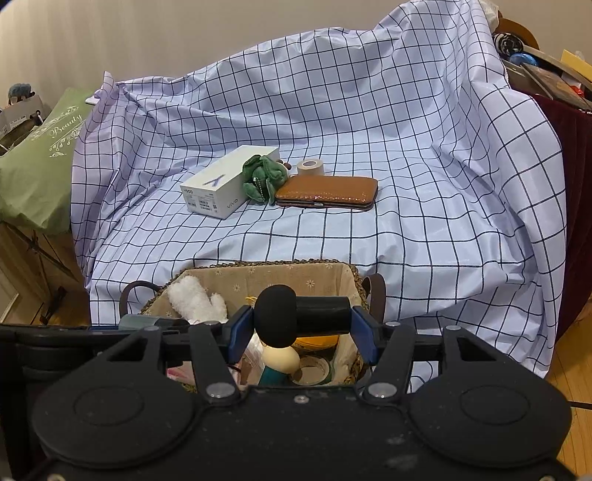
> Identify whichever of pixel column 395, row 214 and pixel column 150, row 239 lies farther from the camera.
pixel column 150, row 239
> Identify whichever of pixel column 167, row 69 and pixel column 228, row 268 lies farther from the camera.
pixel column 167, row 69
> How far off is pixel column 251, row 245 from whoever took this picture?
36.3 centimeters
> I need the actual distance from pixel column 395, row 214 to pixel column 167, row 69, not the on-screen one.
69.5 centimeters
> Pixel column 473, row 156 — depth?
36.2 centimeters
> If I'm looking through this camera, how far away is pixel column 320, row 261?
33.2 centimeters
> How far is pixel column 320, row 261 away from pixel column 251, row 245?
9.7 centimeters
